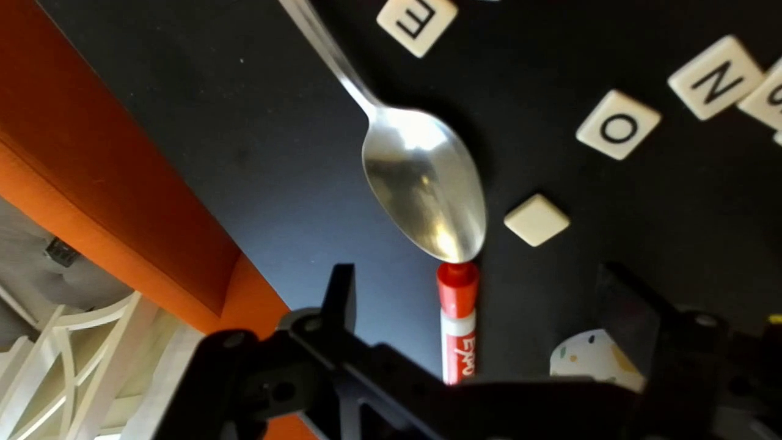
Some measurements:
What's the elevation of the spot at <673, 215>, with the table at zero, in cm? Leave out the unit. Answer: 0.0
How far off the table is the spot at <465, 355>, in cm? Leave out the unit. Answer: 1.7
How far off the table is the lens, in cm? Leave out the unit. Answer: 14.7
